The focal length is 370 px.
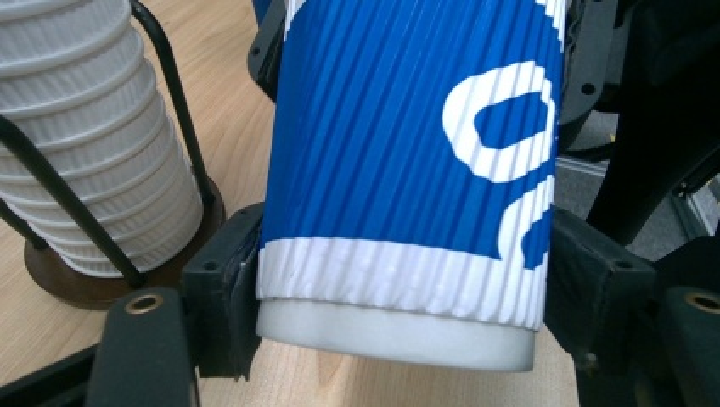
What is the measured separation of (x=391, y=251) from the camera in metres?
0.060

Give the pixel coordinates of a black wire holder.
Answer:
(84,280)

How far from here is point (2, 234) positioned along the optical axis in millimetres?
221

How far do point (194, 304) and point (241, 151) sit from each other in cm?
23.6

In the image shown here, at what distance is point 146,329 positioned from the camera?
0.190ft

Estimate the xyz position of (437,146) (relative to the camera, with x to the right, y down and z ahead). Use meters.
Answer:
(0.013, -0.010, 0.062)

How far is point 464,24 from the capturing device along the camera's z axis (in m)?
0.062

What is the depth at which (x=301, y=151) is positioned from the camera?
0.065 m

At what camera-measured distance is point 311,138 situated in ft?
0.211

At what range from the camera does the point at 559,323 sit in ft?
0.267

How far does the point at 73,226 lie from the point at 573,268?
0.191 m

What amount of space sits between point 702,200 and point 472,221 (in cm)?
168.7

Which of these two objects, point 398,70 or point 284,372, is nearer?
point 398,70

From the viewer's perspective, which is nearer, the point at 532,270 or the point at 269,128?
the point at 532,270

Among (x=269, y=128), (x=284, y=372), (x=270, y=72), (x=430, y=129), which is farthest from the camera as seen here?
(x=269, y=128)

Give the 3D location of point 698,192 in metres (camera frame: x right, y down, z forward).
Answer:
(1.201, -0.040, 1.299)

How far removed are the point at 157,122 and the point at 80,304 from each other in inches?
4.25

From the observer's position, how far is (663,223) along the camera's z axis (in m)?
1.199
